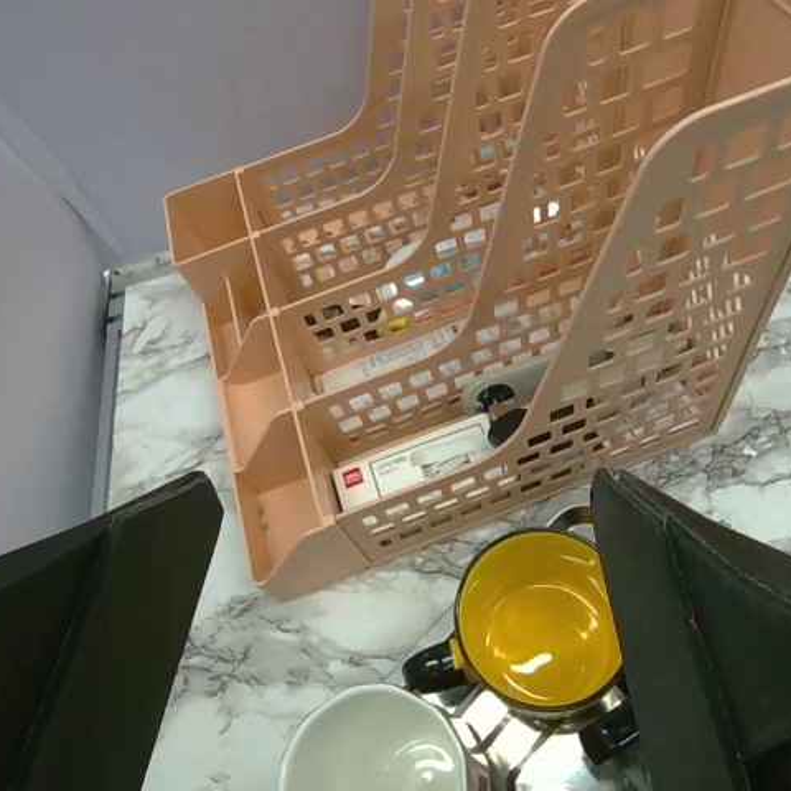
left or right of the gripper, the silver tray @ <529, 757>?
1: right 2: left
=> 1: right
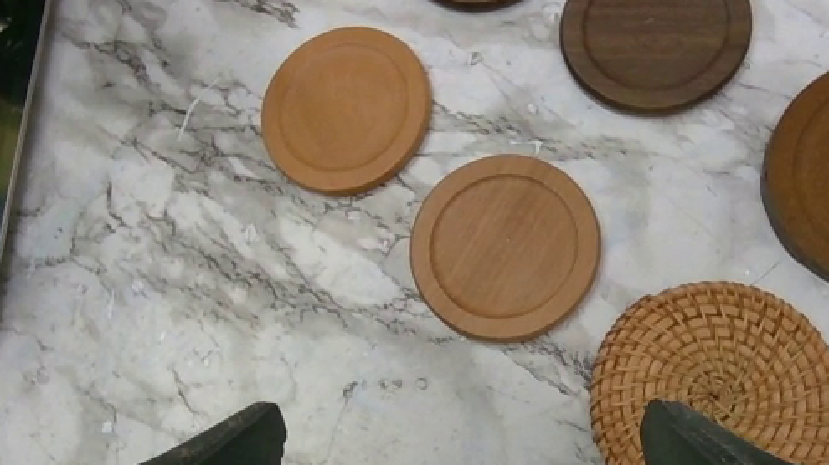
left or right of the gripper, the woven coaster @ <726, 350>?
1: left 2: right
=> 2: right
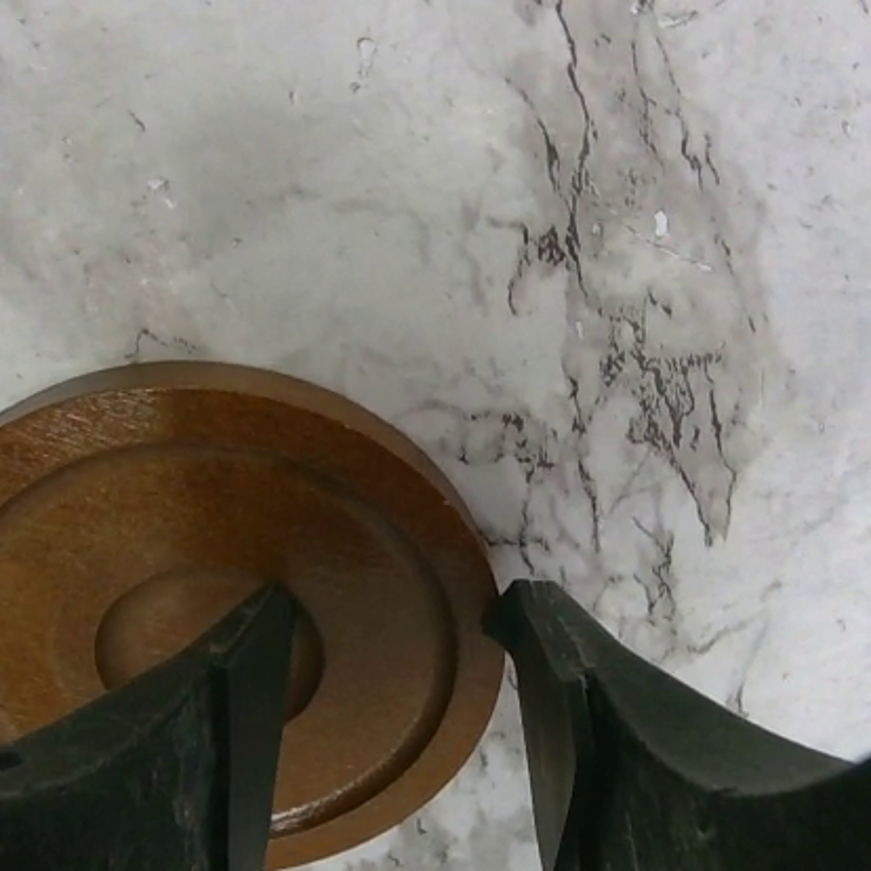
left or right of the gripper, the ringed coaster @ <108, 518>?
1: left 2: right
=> 1: left
